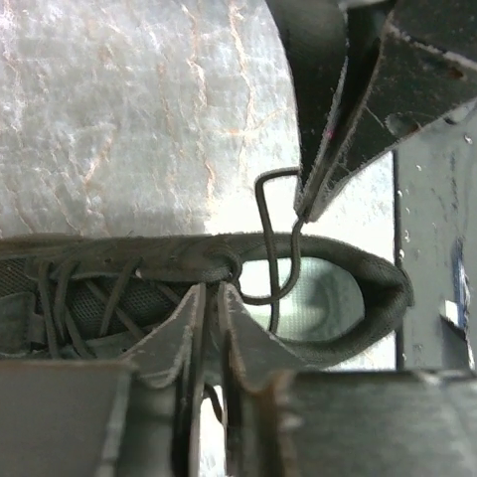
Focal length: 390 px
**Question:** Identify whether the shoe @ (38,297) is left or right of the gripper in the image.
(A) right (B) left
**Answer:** (B)

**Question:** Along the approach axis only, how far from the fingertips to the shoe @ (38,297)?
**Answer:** 0.5 in.

